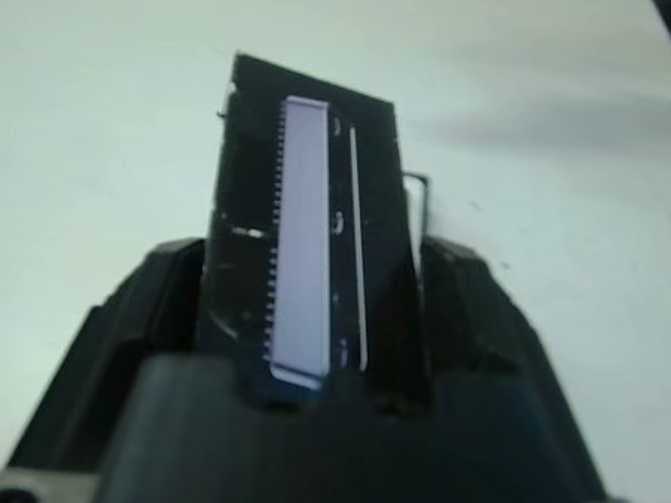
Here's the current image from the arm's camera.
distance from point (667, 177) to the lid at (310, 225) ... 29.1 cm
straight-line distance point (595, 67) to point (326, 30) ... 22.2 cm
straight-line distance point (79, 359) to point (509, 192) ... 25.9 cm
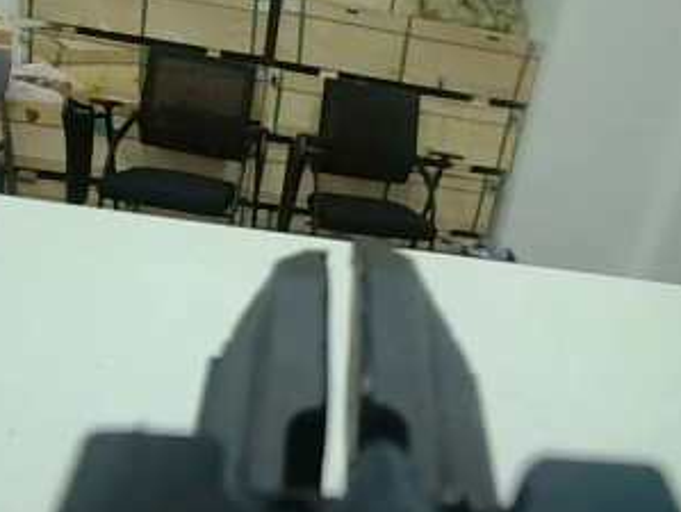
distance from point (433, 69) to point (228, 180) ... 95.0 cm
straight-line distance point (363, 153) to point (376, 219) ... 27.4 cm
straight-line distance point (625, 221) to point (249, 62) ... 163.7 cm
